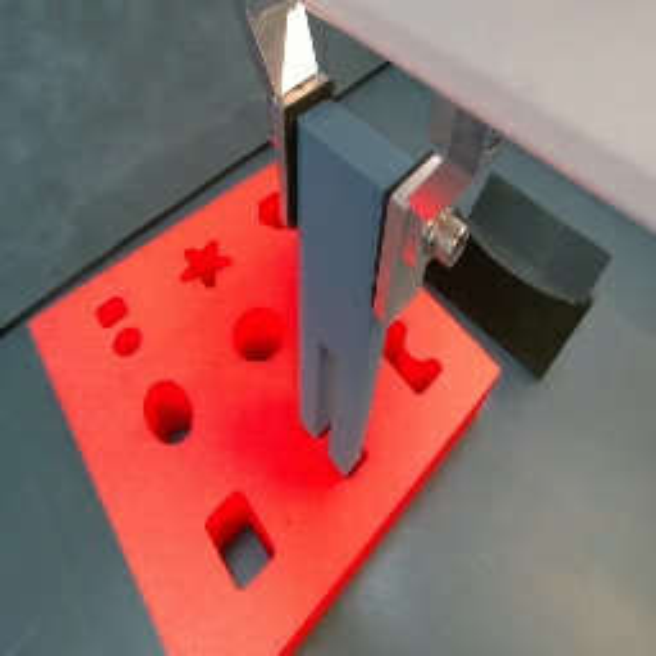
Need depth of the spot at pixel (490, 470) from the camera. In metres, please. Answer: 0.287 m
Which one is farther, camera-wise: the spot at pixel (134, 521) or the spot at pixel (462, 467)? Answer: the spot at pixel (462, 467)
I'm trying to tell which is farther from the camera, the spot at pixel (21, 570) or the spot at pixel (203, 108). Answer: the spot at pixel (203, 108)
The spot at pixel (349, 577) is how far from the camera? In metres, please. Answer: 0.240 m
Checking: how far is the spot at pixel (336, 511) from my camera right now? In metres, please. Answer: 0.221 m
Let me check the distance from the spot at pixel (349, 577) to the spot at pixel (134, 521). In metres, please. Answer: 0.125 m
